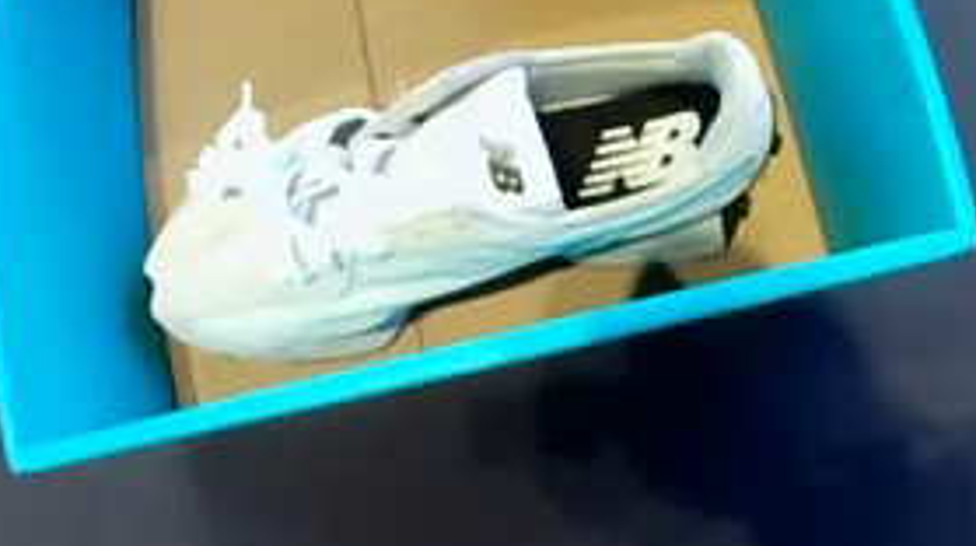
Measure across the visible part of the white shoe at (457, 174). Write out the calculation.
True size: about 8.6 cm
Edge pixels: (440, 73), (478, 294)
Size in pixels = sqrt((478 - 440)^2 + (294 - 73)^2) = 224 px
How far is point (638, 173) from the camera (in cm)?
31.7
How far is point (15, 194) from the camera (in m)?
0.244
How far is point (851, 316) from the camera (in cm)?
36.3
